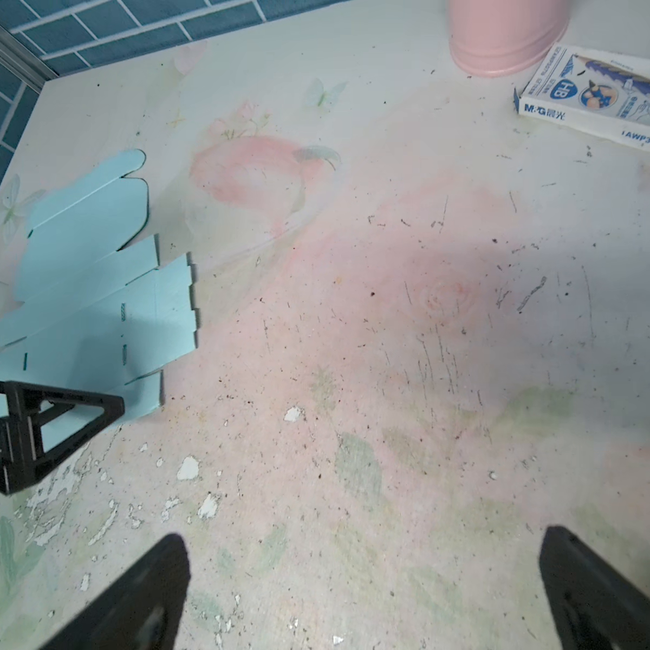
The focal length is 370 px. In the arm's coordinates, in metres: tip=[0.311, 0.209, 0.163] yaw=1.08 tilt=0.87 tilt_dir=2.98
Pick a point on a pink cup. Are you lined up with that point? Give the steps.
Pink cup: at (506, 39)
Spot straight below the gripper: (443, 506)
Error right in the image ≈ 0.077 m
Error up in the image ≈ 0.303 m
Image right, in the arm's axes = (cos(yaw), sin(yaw)) = (cos(1.08), sin(1.08)) = (0.471, 0.882)
Image up, in the arm's axes = (-sin(yaw), cos(yaw)) = (-0.882, 0.471)
Move = error right × image right + error up × image up = 0.077 × (0.471, 0.882) + 0.303 × (-0.882, 0.471) = (-0.231, 0.211) m
New position = tip + move = (0.311, 0.209) + (-0.231, 0.211) = (0.080, 0.420) m
Length of the move = √((-0.231)² + 0.211²) = 0.313 m
Lined up (within 0.02 m)? 0.313 ≥ 0.02, so no
